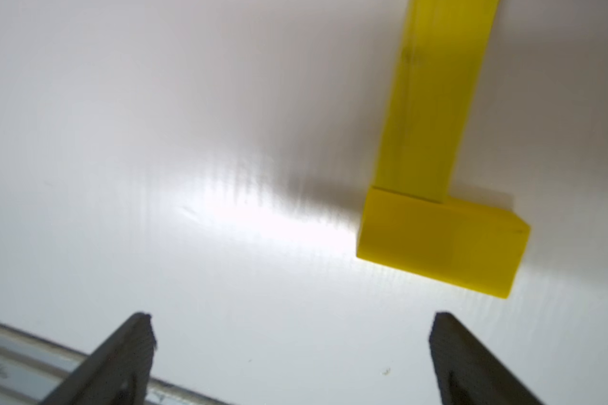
Query: Say the depth of the short yellow block at [459, 242]. I need it in millimeters.
Result: 123 mm
Query: For this frame, decide whether the end effector is aligned with the short yellow block at [459, 242] to within 40 mm. Reply YES or NO.
Result: NO
